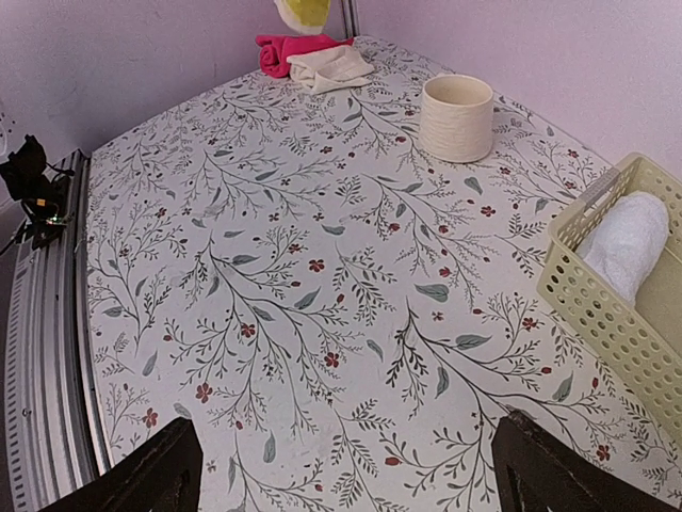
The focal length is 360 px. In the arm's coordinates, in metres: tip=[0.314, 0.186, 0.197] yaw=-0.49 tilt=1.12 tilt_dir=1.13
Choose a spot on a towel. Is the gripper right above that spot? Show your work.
Towel: at (621, 250)
Spot straight below the gripper: (375, 477)
Gap right in the picture: about 0.239 m
Gap up in the picture: about 0.143 m
Picture right, in the arm's axes = (cos(yaw), sin(yaw)) = (cos(-0.49), sin(-0.49)) = (0.882, -0.471)
Picture up, in the arm's axes = (-sin(yaw), cos(yaw)) = (0.471, 0.882)
Move = gap right * picture right + gap up * picture up = 0.239 * (0.882, -0.471) + 0.143 * (0.471, 0.882) = (0.278, 0.014) m
New position = tip + move = (0.314, 0.186) + (0.278, 0.014) = (0.592, 0.200) m
Length of the move = sqrt(0.278^2 + 0.014^2) = 0.278 m
Lined up (within 0.02 m)? 0.278 >= 0.02, so no
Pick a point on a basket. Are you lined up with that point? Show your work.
Basket: at (637, 340)
Spot straight below the gripper: (375, 477)
Gap right in the picture: about 0.214 m
Gap up in the picture: about 0.058 m
Picture right, in the arm's axes = (cos(yaw), sin(yaw)) = (cos(-0.49), sin(-0.49)) = (0.882, -0.471)
Picture up, in the arm's axes = (-sin(yaw), cos(yaw)) = (0.471, 0.882)
Move = gap right * picture right + gap up * picture up = 0.214 * (0.882, -0.471) + 0.058 * (0.471, 0.882) = (0.216, -0.050) m
New position = tip + move = (0.314, 0.186) + (0.216, -0.050) = (0.530, 0.136) m
Length of the move = sqrt(0.216^2 + (-0.050)^2) = 0.222 m
Lined up (within 0.02 m)? 0.222 >= 0.02, so no
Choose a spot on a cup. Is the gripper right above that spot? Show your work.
Cup: at (455, 127)
Spot straight below the gripper: (375, 477)
Gap right in the picture: about 0.124 m
Gap up in the picture: about 0.346 m
Picture right, in the arm's axes = (cos(yaw), sin(yaw)) = (cos(-0.49), sin(-0.49)) = (0.882, -0.471)
Picture up, in the arm's axes = (-sin(yaw), cos(yaw)) = (0.471, 0.882)
Move = gap right * picture right + gap up * picture up = 0.124 * (0.882, -0.471) + 0.346 * (0.471, 0.882) = (0.272, 0.247) m
New position = tip + move = (0.314, 0.186) + (0.272, 0.247) = (0.586, 0.433) m
Length of the move = sqrt(0.272^2 + 0.247^2) = 0.367 m
Lined up (within 0.02 m)? 0.367 >= 0.02, so no
